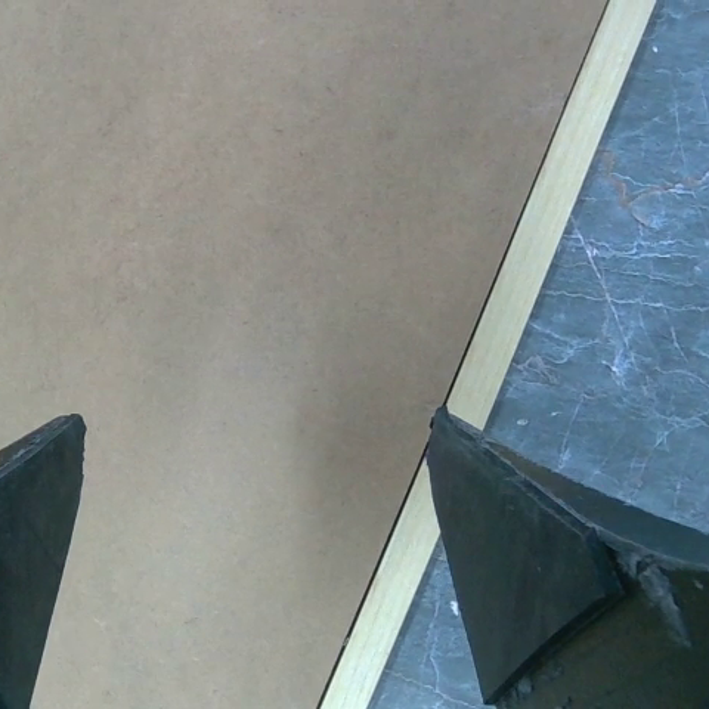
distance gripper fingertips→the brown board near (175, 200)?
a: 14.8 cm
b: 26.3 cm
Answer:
a: 14.8 cm
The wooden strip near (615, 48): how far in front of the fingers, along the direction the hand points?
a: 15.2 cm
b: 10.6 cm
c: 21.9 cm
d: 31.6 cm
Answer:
a: 15.2 cm
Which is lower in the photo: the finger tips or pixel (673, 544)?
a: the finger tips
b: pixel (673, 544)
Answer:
b: pixel (673, 544)
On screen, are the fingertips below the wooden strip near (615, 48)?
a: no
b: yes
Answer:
b: yes
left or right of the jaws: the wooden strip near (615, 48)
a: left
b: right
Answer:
b: right
